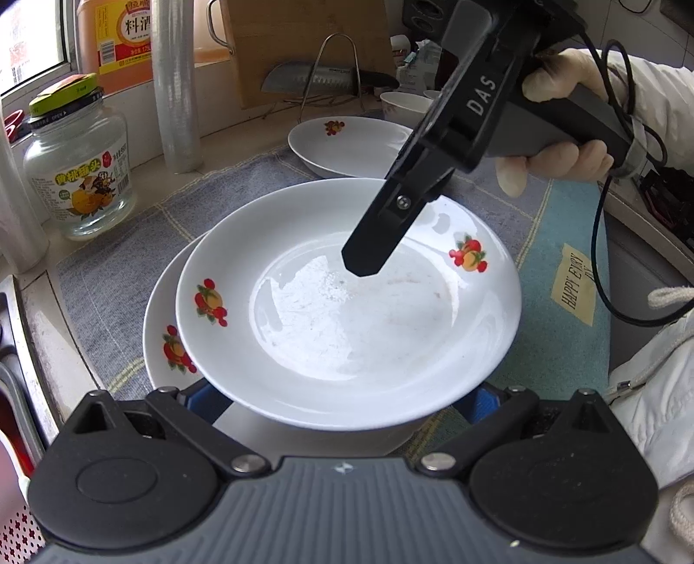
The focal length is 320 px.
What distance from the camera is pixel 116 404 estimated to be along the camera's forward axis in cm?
7.5

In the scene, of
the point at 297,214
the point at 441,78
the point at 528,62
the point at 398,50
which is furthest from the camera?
the point at 441,78

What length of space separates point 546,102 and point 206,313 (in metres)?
0.214

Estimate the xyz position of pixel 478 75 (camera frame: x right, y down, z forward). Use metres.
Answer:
(0.048, -0.076, 0.088)

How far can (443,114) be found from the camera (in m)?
0.087

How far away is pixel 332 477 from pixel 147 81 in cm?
43.7

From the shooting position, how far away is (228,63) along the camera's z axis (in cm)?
35.0

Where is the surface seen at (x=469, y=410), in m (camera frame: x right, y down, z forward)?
(0.048, 0.045, 0.111)

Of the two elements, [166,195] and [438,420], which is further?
[166,195]

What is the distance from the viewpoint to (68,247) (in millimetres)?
229

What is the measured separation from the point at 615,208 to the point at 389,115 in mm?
580

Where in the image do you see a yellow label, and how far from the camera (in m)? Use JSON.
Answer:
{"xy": [574, 286], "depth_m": 0.270}

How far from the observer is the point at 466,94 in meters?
0.087

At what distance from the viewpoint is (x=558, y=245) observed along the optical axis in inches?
12.29

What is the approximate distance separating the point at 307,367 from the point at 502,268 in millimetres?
108

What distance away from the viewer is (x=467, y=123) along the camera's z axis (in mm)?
88

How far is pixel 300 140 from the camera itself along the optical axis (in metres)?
0.344

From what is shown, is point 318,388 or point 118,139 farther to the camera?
point 118,139
